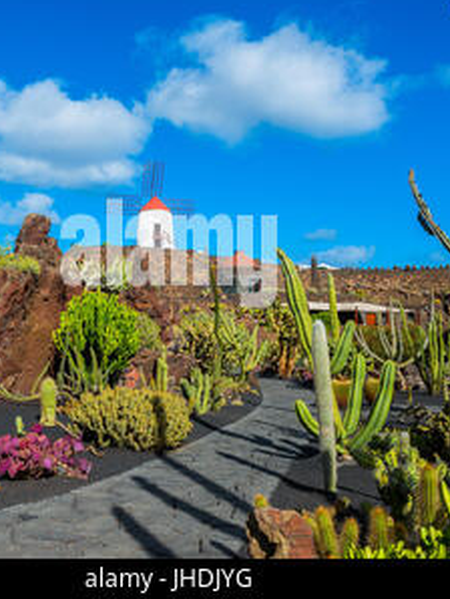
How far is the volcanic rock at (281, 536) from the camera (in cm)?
317.8
